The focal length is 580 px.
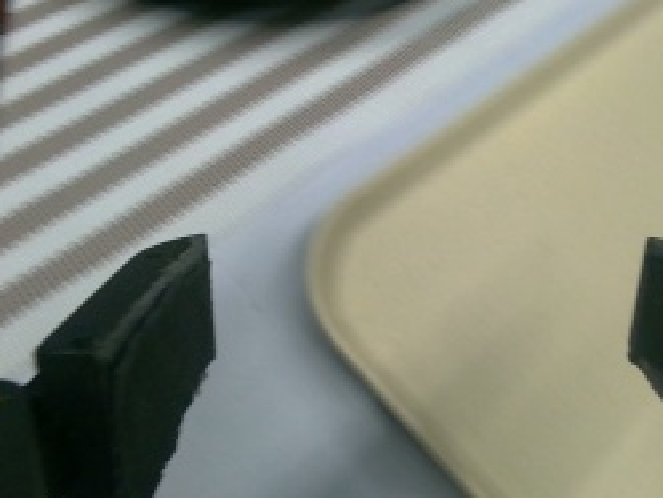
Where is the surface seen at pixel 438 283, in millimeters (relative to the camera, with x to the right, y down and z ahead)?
(31, 10, 167)

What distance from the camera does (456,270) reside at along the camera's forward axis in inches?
6.66

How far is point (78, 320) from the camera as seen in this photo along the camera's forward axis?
0.238 feet

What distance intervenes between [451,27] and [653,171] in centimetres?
9.6

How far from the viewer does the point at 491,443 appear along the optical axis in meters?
0.144

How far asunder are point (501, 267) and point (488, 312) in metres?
0.016

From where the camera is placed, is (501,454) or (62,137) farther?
(62,137)

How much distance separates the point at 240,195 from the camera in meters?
0.186

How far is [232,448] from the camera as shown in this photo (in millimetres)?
147

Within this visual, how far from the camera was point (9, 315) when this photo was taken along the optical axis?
16.7 cm

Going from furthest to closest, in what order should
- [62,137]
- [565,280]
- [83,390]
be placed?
1. [62,137]
2. [565,280]
3. [83,390]

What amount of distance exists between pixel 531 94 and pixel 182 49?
0.429ft

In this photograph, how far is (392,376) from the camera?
15.3 centimetres

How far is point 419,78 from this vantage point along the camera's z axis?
0.698ft

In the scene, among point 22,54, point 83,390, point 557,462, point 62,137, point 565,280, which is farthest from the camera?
point 22,54

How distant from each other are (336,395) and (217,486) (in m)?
0.036

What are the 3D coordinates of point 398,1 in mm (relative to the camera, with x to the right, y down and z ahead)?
(28, -103, 236)

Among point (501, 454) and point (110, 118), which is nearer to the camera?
point (501, 454)

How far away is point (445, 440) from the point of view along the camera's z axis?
14.5 cm

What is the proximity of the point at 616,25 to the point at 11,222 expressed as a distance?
225 millimetres

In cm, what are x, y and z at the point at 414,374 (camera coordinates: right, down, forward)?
(2.2, 3.3, 15.4)

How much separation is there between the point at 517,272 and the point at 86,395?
0.132 metres

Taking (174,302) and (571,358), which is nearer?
(174,302)
